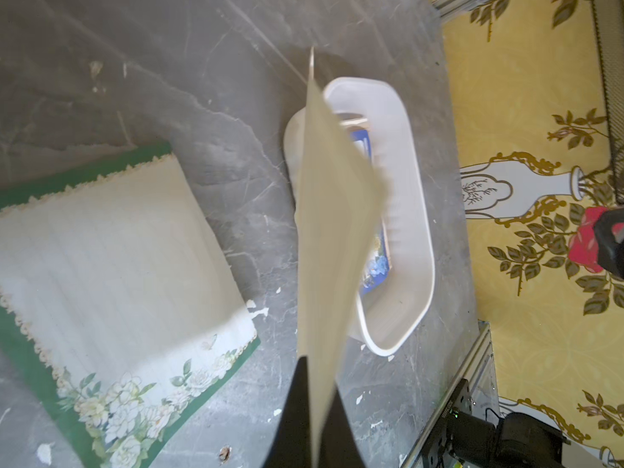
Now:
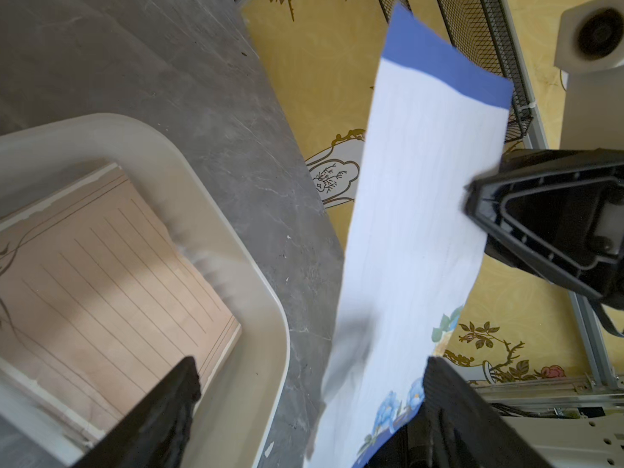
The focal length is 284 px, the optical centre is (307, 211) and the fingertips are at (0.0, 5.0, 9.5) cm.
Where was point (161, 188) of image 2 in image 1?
[383, 144]
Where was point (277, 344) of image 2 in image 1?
[424, 286]
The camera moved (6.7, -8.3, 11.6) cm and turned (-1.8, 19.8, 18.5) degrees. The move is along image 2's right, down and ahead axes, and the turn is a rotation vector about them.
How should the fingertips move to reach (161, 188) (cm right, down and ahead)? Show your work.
Same point in image 1: (383, 144)
Lens distortion: small
Without the rotation = (383, 144) rotated by (1.8, -19.8, -18.5) degrees = (259, 131)
Parallax in x = 259 - 161 = 98 px
Pixels from centre = 259 - 307 = -48 px
Depth = (focal length * move right - pixels from centre * move ahead) / parallax = (284 * 6.7 - (-48) * 11.6) / 98 = (1902.8 - (-556.8)) / 98 = 2459.6 / 98 = 25.1 cm
Right of the camera ≈ -13.0 cm
Down from the camera ≈ -1.9 cm
Offset = (right, down, depth) - fingertips = (-13.0, -1.9, 25.1) - (0.0, 5.0, 9.5) = (-13.0, -6.9, 15.6) cm
Between the fingers? no
